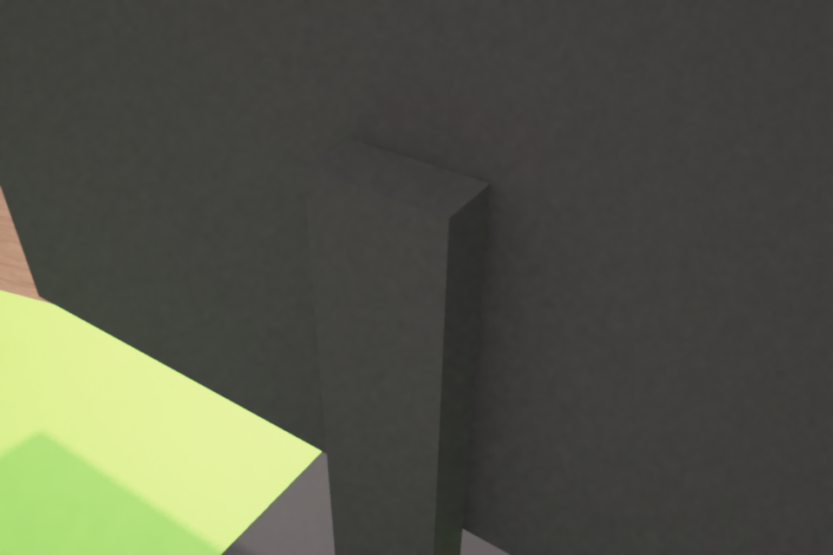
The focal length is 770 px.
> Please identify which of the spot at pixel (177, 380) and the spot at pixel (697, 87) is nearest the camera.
the spot at pixel (697, 87)
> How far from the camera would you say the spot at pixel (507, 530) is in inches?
13.1 in
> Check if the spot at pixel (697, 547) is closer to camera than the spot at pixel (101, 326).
yep
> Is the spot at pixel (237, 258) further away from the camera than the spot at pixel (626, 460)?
yep
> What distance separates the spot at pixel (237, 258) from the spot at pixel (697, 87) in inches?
8.5 in
